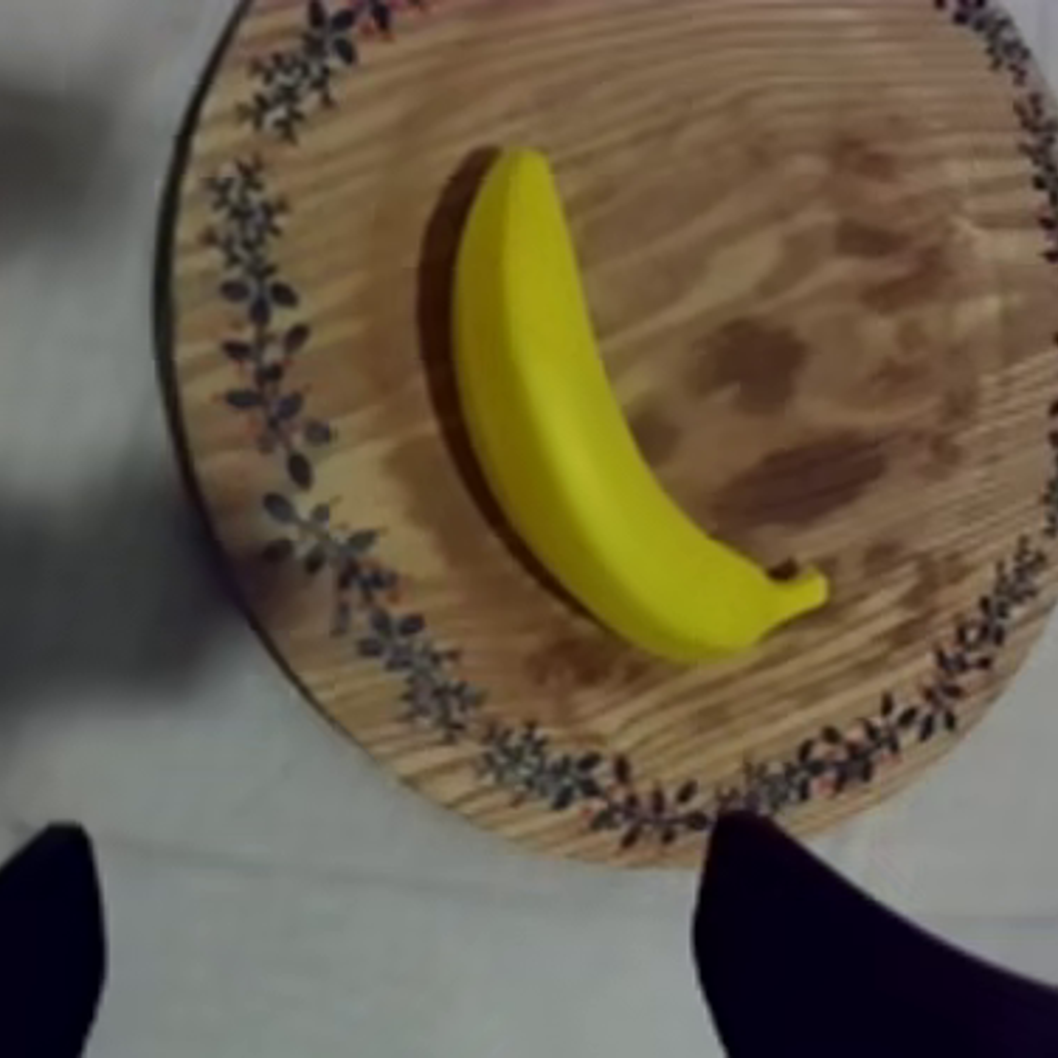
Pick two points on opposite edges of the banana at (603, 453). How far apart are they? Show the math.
Actual size ≈ 13.7 cm
Edges: (461, 241), (736, 653)
Apparent size = sqrt((736 - 461)^2 + (653 - 241)^2) = 495 px
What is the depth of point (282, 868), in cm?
29.9
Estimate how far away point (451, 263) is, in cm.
28.6
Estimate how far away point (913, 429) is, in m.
0.329
